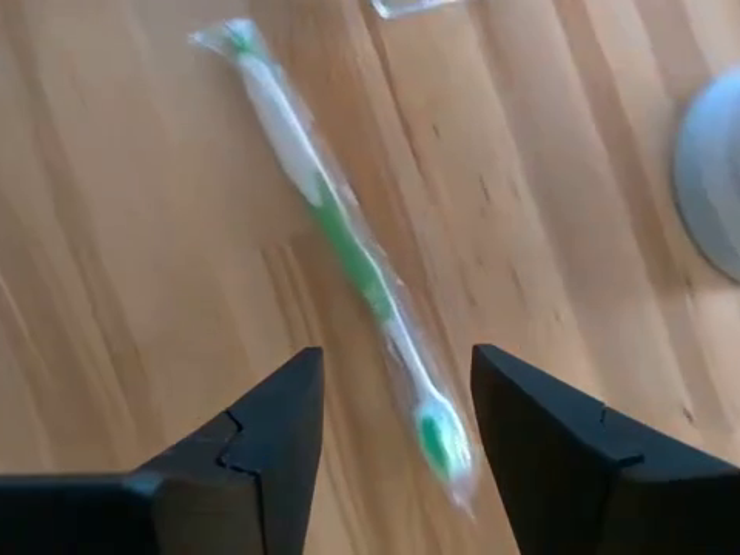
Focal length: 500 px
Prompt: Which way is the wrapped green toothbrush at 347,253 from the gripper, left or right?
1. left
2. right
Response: 1.

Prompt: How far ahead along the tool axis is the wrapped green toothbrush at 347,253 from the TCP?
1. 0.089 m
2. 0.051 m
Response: 1.

